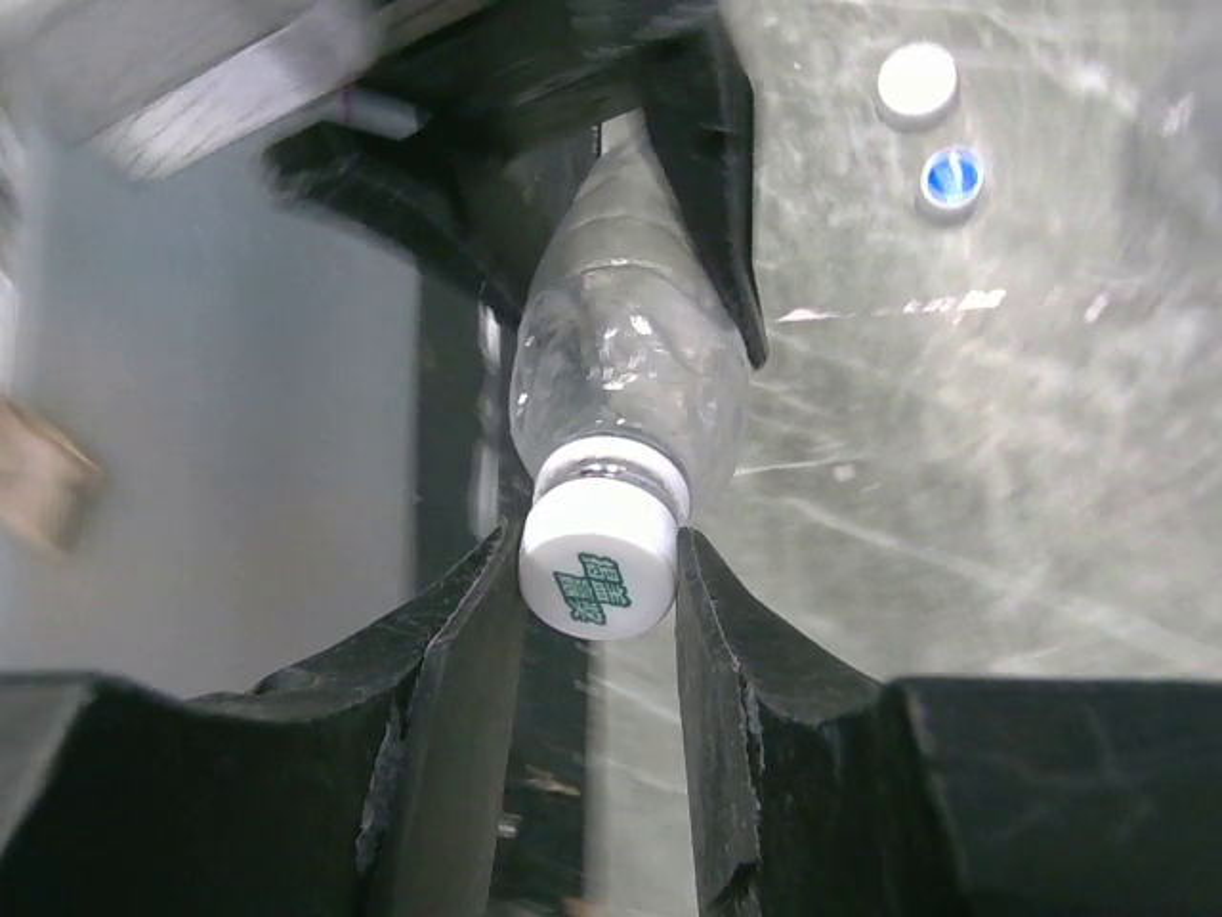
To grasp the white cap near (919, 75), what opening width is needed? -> 4.0 centimeters.
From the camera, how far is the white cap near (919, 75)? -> 39.4 centimeters.
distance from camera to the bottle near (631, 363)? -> 15.7 centimeters.
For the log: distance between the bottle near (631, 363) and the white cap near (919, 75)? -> 33.6 centimeters.
